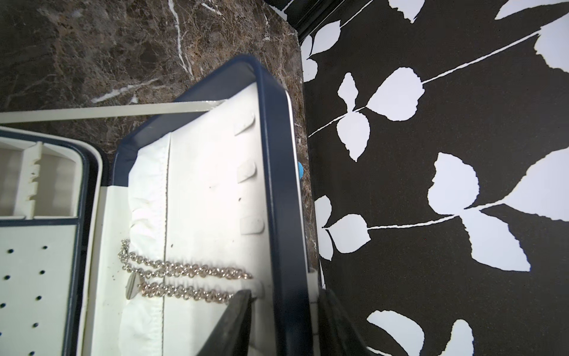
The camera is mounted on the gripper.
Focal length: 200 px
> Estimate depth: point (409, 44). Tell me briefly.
Along the camera's viewing axis, point (409, 44) is 365 mm out.
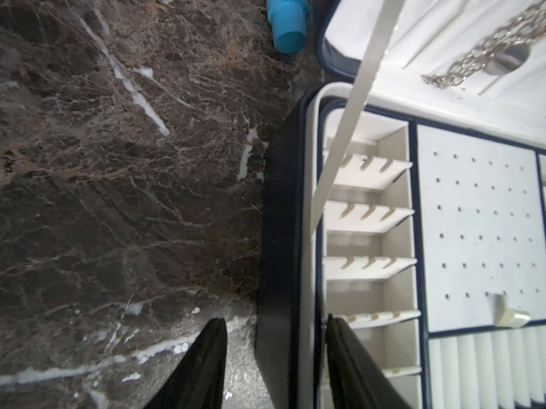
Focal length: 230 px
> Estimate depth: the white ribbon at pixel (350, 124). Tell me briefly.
Along the camera's viewing axis, the white ribbon at pixel (350, 124) is 78 mm out.
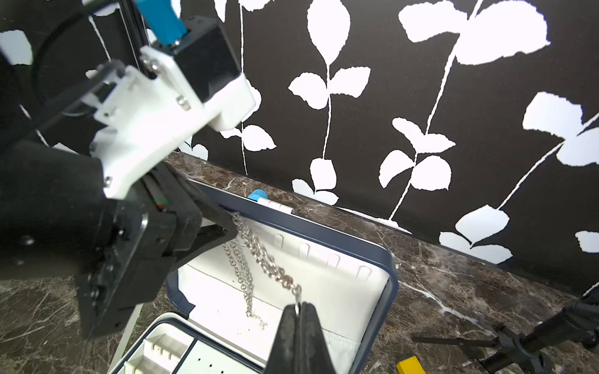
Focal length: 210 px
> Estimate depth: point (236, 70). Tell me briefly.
Along the camera's viewing axis, point (236, 70) is 109 mm out.
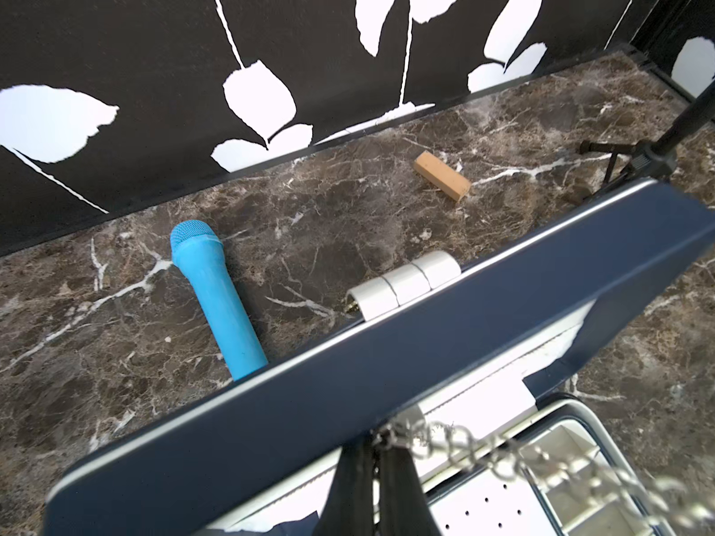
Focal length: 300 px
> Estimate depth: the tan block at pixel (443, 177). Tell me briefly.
Along the camera's viewing axis, the tan block at pixel (443, 177) is 364 mm out.
